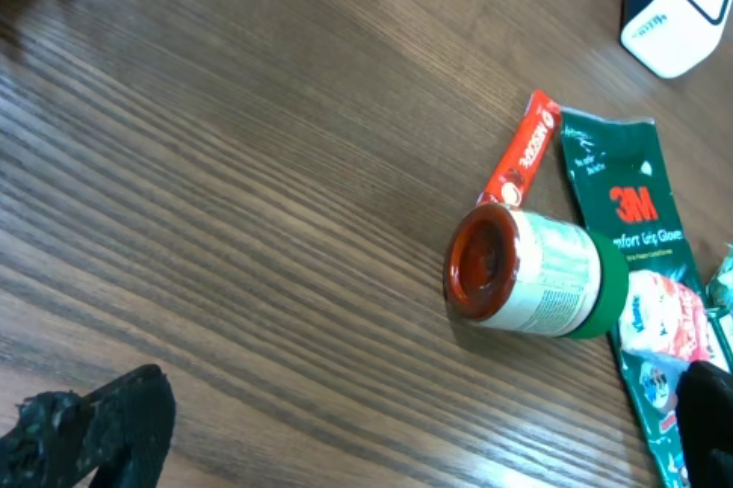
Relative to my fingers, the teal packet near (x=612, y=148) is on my right.
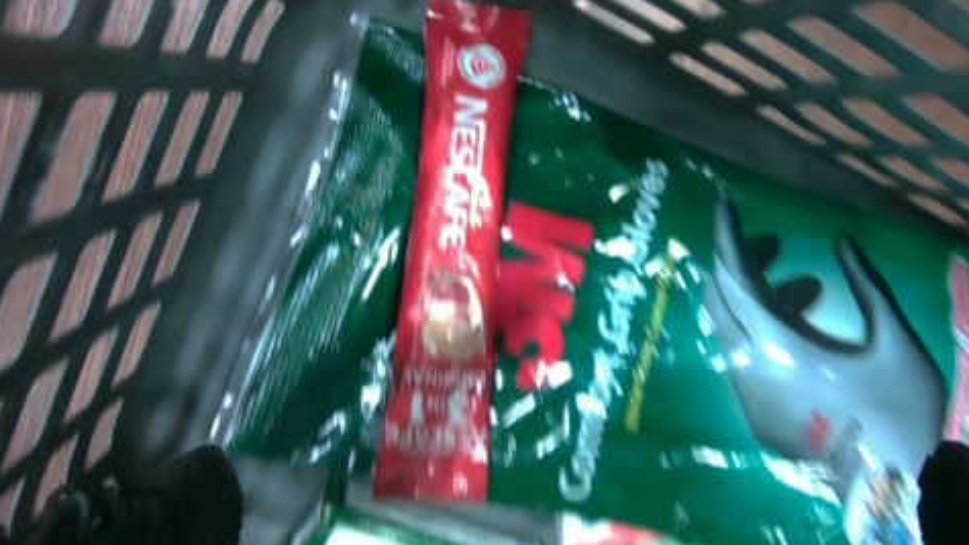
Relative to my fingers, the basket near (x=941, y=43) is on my right.
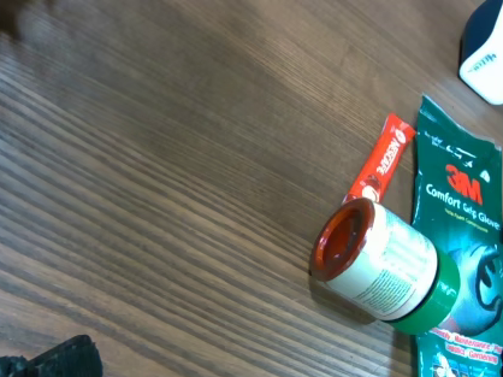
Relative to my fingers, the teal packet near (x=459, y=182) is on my right.
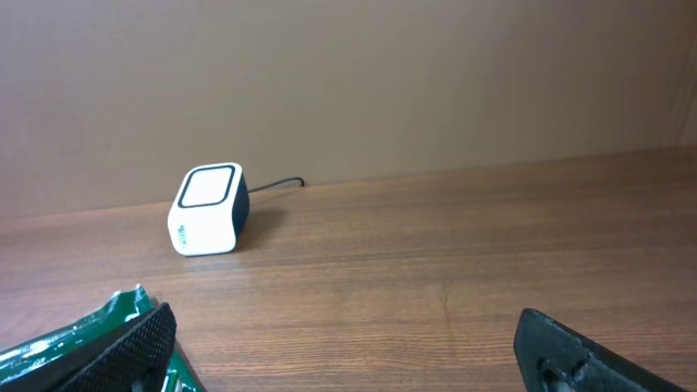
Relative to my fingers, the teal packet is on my left.
